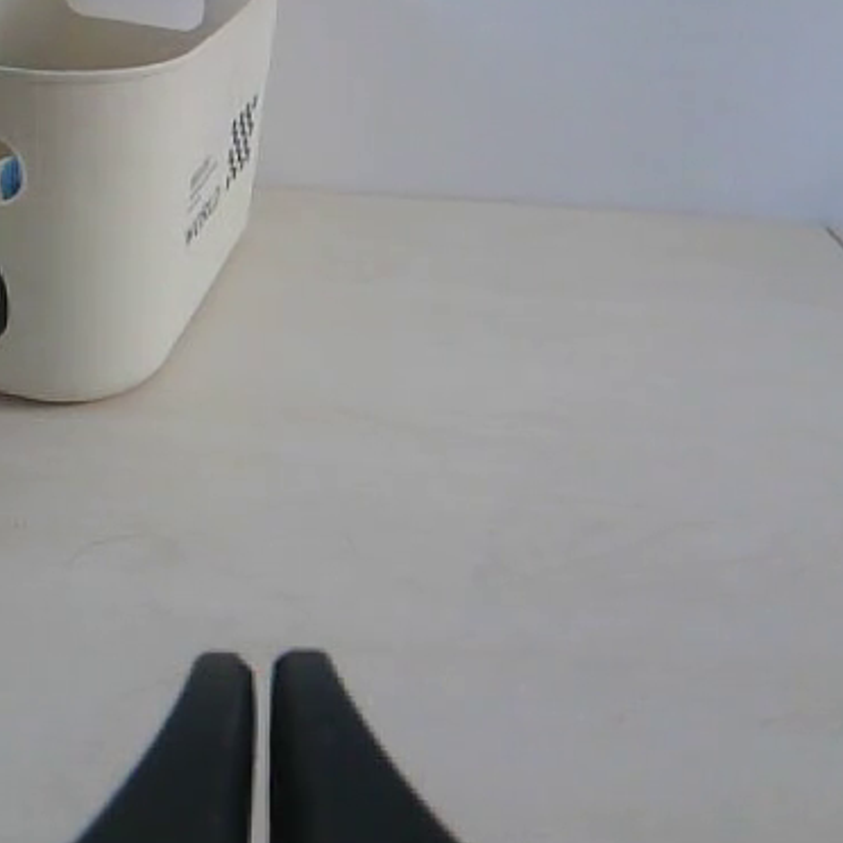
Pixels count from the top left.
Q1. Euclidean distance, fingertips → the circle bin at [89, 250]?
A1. approx. 319mm

